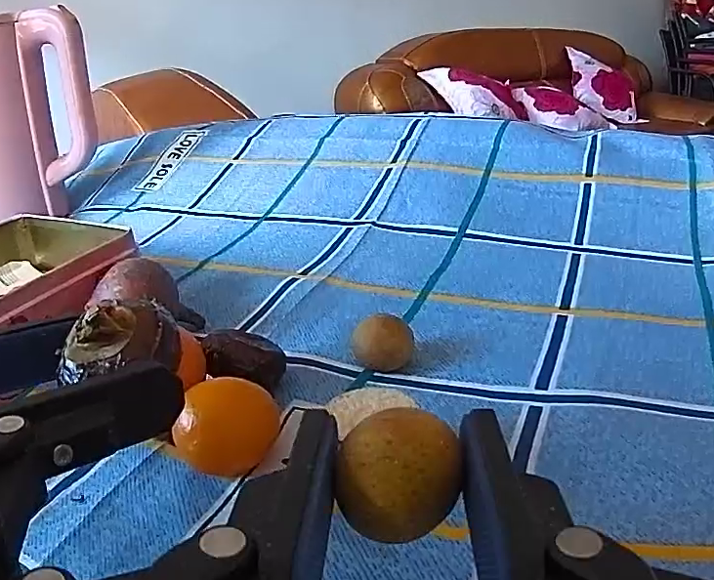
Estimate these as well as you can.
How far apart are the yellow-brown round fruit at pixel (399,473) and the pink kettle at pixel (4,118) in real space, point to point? That's roughly 20.9 inches.
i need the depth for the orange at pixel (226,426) About 7.9 inches from the camera.
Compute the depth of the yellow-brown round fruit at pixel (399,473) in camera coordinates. I'd say 4.1 inches.
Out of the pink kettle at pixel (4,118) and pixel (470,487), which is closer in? Pixel (470,487).
